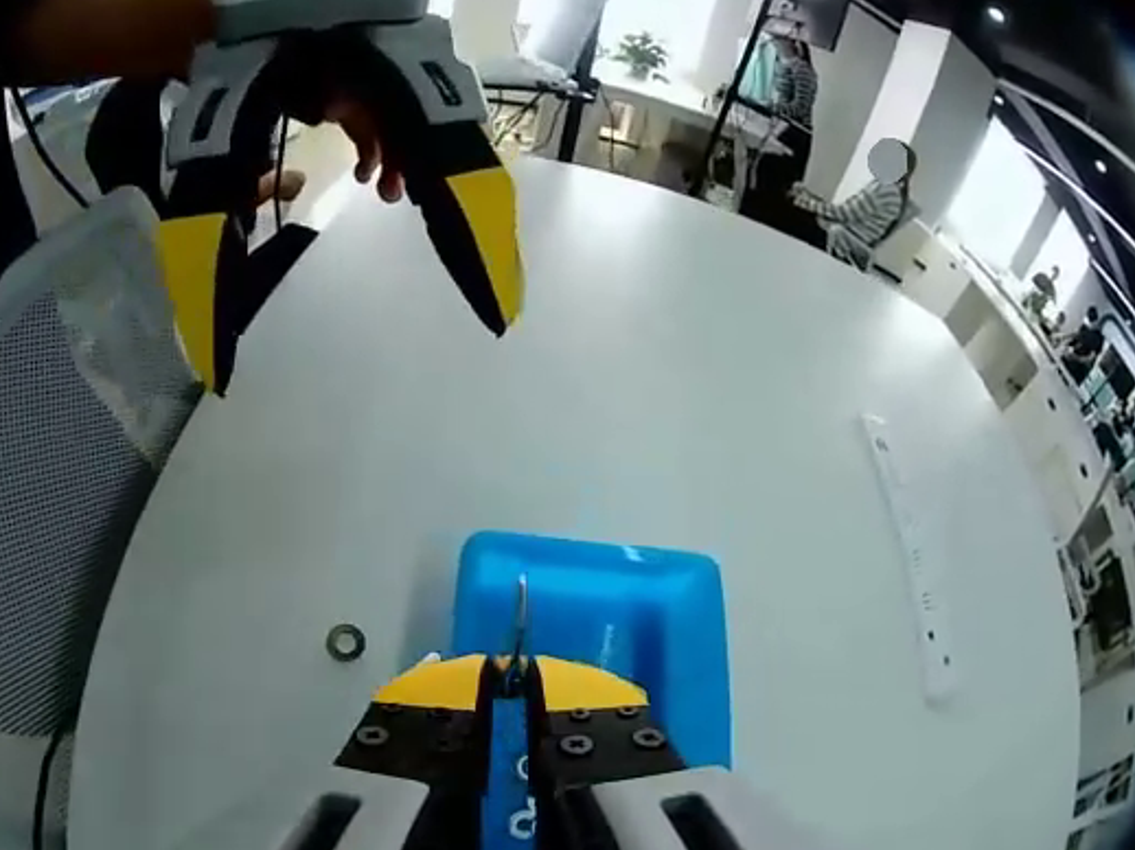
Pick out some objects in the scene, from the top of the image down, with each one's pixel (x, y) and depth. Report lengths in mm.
white desk: [660, 106]; 1541 mm
small metal ring: [345, 642]; 205 mm

